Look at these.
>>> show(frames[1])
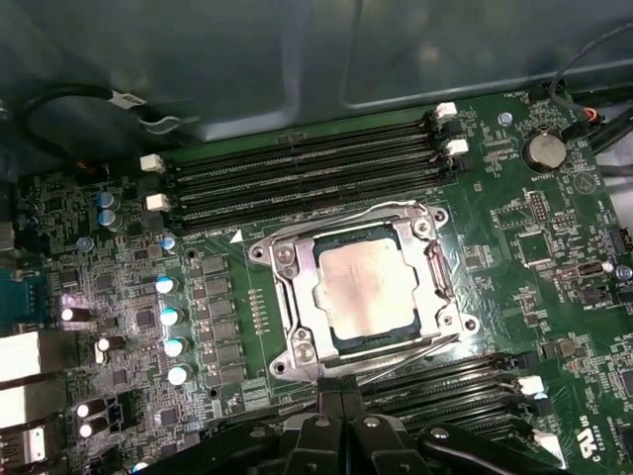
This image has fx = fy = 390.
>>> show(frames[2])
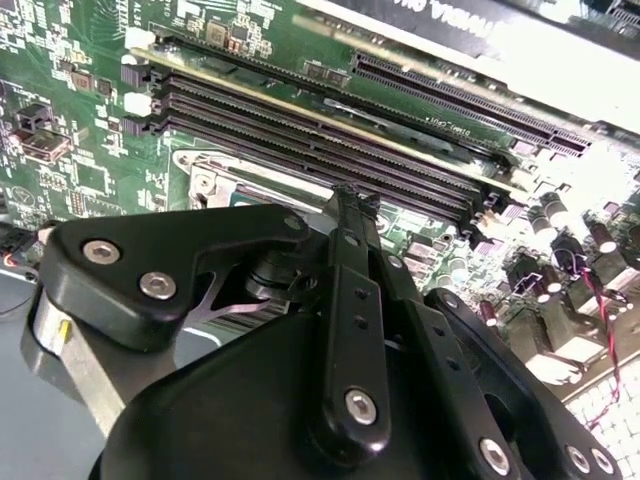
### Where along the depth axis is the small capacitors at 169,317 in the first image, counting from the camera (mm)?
177 mm

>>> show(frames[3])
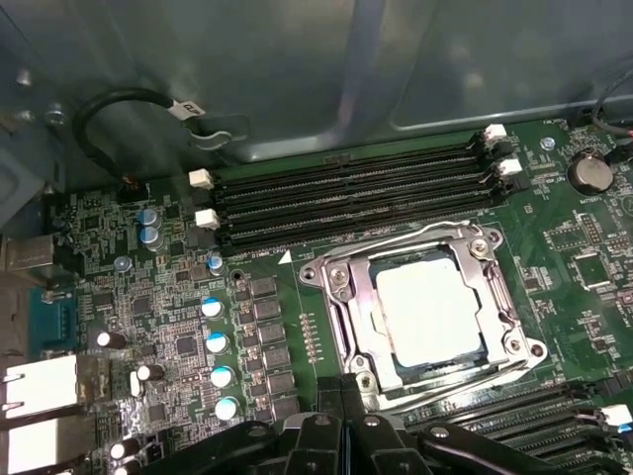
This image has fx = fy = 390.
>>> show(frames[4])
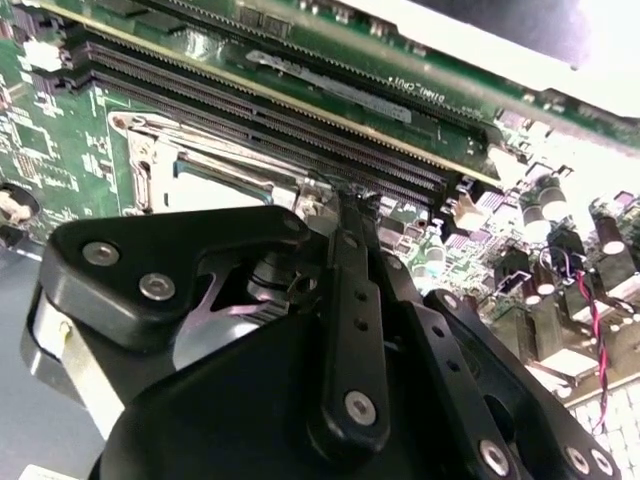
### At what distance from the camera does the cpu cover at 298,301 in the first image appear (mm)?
185 mm

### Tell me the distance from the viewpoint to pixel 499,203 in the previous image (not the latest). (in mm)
199 mm

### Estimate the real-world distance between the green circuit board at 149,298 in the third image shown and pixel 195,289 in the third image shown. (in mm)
20 mm

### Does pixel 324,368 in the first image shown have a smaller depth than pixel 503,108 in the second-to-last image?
yes

